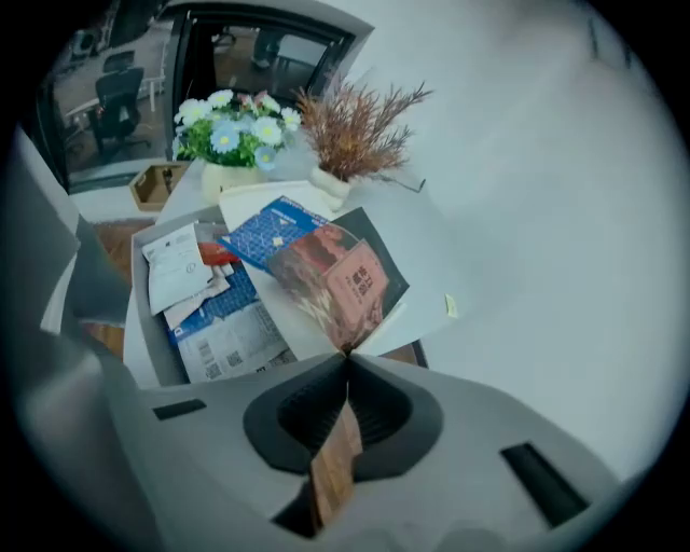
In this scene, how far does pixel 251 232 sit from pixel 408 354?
1299 mm

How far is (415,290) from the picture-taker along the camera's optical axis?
339 mm

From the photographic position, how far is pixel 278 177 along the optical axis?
1.081 feet

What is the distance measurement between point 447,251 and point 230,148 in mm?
675

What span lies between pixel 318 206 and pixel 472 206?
90.4 centimetres

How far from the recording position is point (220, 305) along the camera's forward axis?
0.486 feet

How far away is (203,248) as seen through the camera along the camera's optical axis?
0.505ft

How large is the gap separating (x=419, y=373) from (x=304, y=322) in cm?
10.5

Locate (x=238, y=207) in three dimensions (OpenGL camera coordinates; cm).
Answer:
(-13.2, 8.0, -16.9)

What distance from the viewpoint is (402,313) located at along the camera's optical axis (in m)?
0.287

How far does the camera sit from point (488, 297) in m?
0.704

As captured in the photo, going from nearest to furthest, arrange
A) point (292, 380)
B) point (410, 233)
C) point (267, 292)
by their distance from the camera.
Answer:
point (292, 380)
point (267, 292)
point (410, 233)

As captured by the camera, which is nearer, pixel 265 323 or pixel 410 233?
pixel 265 323

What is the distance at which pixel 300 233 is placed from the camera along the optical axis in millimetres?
180

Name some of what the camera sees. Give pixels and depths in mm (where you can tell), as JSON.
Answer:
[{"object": "blue packet", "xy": [268, 230], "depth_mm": 166}, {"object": "white packets", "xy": [209, 319], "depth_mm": 138}, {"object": "pink-brown packet", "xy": [335, 283]}]

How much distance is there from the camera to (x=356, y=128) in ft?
0.631

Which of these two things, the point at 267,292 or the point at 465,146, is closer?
the point at 267,292

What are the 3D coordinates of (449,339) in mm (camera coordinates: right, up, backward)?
(649, -421, -895)
